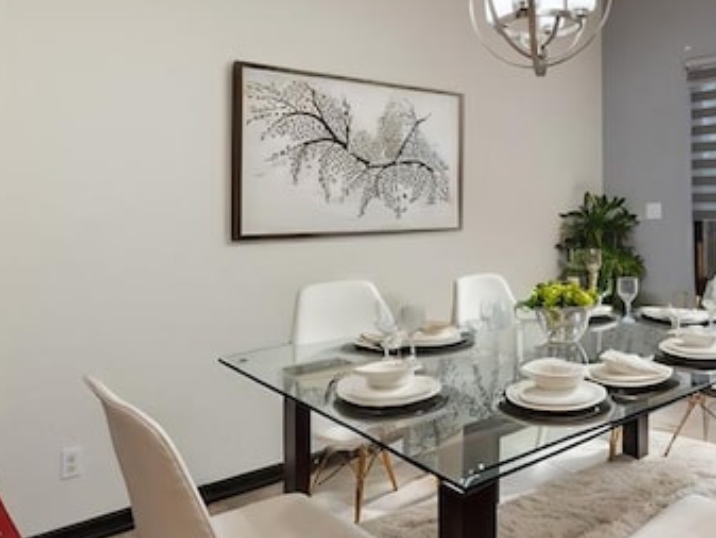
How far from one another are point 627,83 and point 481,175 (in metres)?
1.48

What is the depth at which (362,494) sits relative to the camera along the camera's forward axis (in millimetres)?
2773

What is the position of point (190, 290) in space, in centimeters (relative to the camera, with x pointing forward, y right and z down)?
(284, -67, 8)

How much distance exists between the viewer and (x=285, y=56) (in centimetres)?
299

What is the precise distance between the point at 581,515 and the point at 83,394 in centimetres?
196

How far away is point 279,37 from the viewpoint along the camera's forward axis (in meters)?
2.97

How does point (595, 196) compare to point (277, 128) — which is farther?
point (595, 196)

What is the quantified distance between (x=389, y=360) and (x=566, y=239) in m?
2.72

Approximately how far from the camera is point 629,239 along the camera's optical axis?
434cm

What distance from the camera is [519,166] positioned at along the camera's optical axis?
399 cm

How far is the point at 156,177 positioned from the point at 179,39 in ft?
1.89

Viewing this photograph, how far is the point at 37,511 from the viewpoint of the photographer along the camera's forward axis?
2.60 m

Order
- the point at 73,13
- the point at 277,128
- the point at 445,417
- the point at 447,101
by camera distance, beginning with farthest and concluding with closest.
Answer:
the point at 447,101 → the point at 277,128 → the point at 73,13 → the point at 445,417

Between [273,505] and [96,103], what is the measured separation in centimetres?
164

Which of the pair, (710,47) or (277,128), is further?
(710,47)

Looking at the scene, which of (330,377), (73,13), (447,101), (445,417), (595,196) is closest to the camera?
(445,417)

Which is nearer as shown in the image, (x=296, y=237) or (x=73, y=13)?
(x=73, y=13)

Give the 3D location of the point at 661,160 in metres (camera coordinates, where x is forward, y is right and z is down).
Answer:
(4.10, 2.08, -0.74)

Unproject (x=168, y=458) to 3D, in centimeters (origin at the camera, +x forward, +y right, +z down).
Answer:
(124, -32, 33)

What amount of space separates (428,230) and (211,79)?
1.38 meters

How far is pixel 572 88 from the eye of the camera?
4282 mm

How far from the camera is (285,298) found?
3088mm

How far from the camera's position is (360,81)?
3206mm
